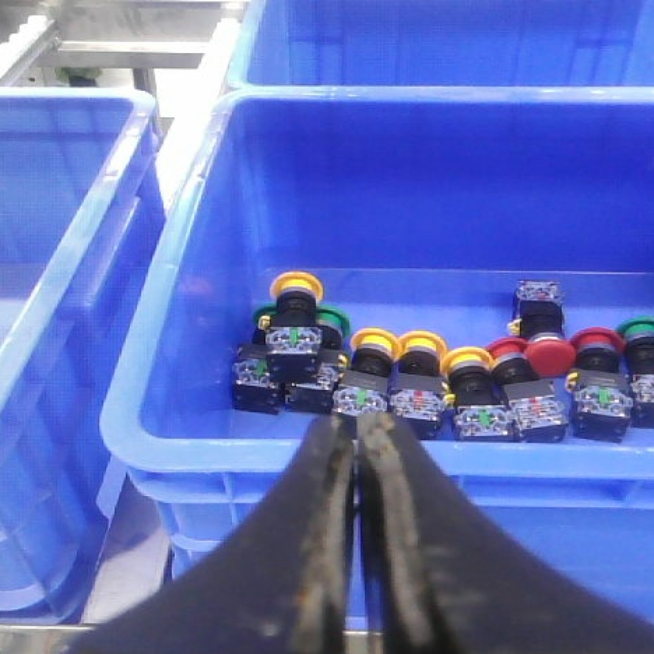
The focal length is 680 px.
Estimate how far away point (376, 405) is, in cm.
45.4
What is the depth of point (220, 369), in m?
0.447
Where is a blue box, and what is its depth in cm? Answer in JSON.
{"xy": [426, 201], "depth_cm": 55.0}
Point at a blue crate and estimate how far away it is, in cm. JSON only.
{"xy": [35, 215], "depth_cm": 56.4}
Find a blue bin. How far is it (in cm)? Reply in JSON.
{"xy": [295, 42], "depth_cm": 78.9}
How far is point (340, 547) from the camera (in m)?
0.089
